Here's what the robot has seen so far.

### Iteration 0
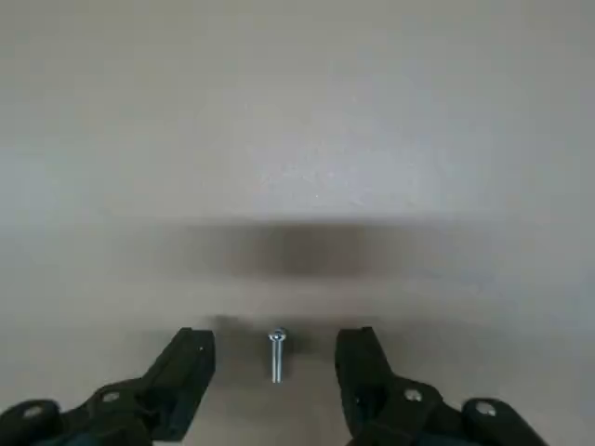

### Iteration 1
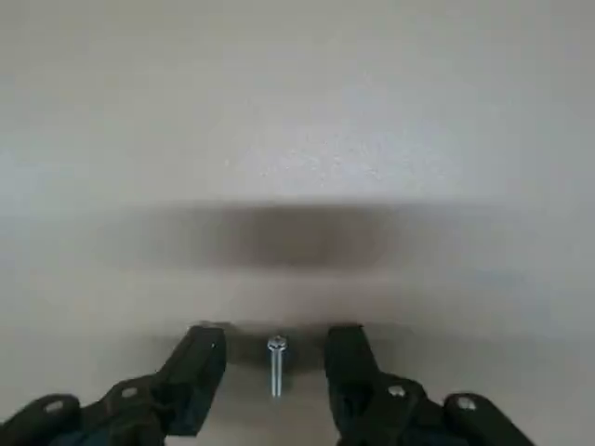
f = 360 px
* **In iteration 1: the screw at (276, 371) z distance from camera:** 16.3 cm.
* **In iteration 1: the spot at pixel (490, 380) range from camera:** 16.0 cm.
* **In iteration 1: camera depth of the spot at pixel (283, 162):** 15.8 cm.
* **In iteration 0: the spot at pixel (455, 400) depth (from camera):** 18.4 cm.
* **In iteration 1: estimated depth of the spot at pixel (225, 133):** 15.9 cm.
